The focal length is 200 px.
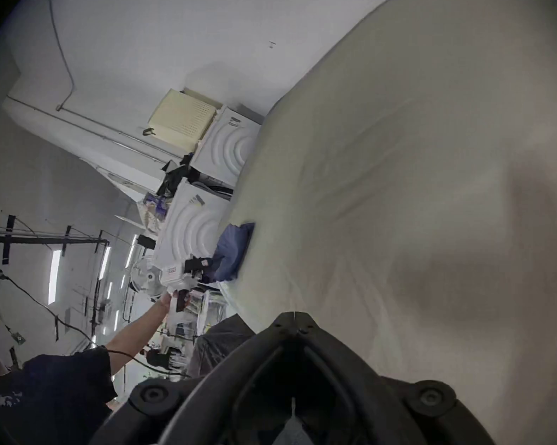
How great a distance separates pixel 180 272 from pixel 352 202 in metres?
0.598

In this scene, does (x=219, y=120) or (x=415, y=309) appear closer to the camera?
(x=415, y=309)

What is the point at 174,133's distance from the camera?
1291mm

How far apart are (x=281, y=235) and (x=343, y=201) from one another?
0.519 ft

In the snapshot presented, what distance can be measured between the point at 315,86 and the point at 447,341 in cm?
77.5

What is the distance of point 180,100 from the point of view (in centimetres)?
128.6

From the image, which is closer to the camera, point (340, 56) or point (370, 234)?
point (370, 234)

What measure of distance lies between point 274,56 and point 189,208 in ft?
3.425

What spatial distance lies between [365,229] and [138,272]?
2022 millimetres

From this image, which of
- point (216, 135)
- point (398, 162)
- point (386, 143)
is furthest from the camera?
point (216, 135)

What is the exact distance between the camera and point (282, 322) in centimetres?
9.1

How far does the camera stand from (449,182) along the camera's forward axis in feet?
0.395

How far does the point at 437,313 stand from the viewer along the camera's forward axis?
0.099m

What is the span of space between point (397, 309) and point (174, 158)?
2291mm

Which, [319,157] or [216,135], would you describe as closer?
[319,157]

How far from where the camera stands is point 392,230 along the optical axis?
16.2 cm

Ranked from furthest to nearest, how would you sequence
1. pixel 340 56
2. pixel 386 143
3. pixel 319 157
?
pixel 340 56, pixel 319 157, pixel 386 143

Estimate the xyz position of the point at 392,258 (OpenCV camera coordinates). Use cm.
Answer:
(9.8, 3.1, 15.3)

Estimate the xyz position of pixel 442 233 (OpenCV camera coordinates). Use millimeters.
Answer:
(123, 7, 117)

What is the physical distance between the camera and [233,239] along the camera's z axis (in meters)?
0.530

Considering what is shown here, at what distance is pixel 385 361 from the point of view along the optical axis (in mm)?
118

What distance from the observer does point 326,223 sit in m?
0.259

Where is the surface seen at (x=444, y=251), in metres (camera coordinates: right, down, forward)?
(0.121, 0.020, 0.111)
